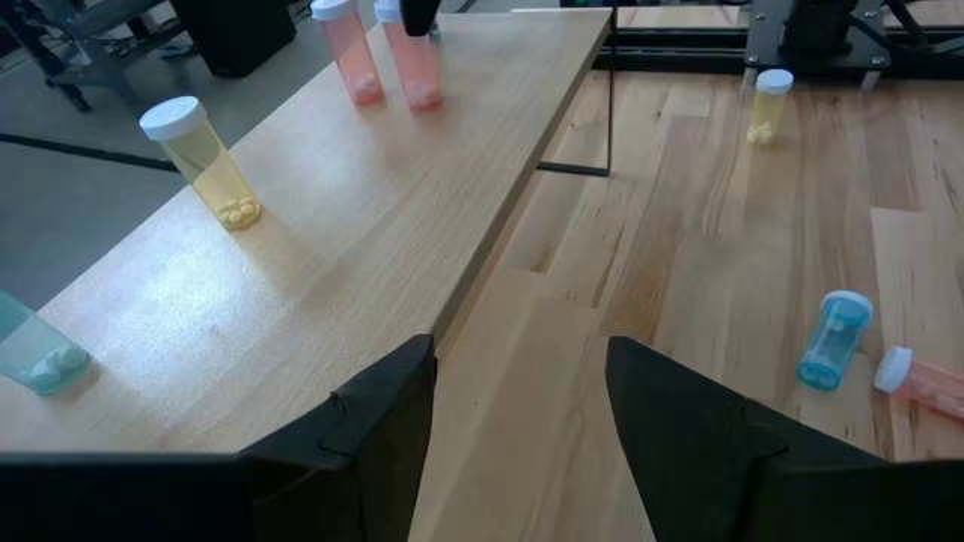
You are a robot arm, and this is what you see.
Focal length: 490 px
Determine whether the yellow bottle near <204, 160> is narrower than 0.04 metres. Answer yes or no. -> Yes.
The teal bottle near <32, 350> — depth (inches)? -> 7.4 inches.
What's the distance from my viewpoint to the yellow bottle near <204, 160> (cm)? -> 22.7 centimetres.
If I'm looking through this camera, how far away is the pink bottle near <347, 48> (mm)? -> 300 millimetres.
